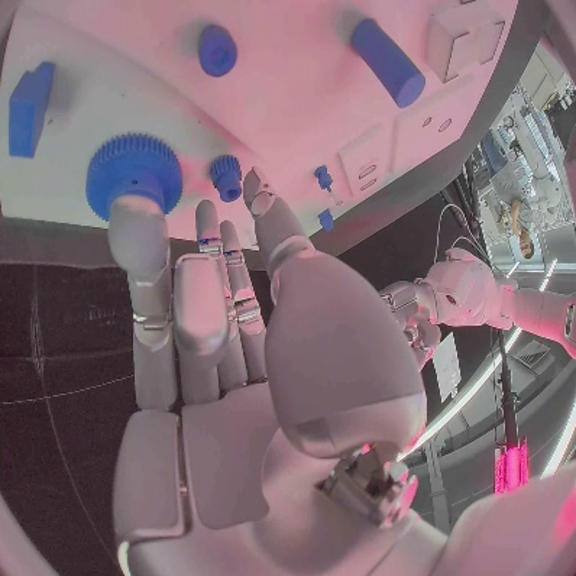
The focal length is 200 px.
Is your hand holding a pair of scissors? No, there are no scissors in my hand.
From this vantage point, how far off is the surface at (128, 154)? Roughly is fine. 7 cm.
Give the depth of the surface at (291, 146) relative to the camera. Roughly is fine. 13 cm.
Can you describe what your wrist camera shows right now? My pale robotic hand is reaching toward a light-coloured board with several blue parts on it, including toothed gears and cylinders, while another robotic arm and a bright room with a person are visible to the right.
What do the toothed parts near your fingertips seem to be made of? They seem to be made of blue plastic.
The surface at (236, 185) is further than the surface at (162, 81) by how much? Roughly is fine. 6 cm.
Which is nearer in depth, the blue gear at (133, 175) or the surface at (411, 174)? The blue gear at (133, 175).
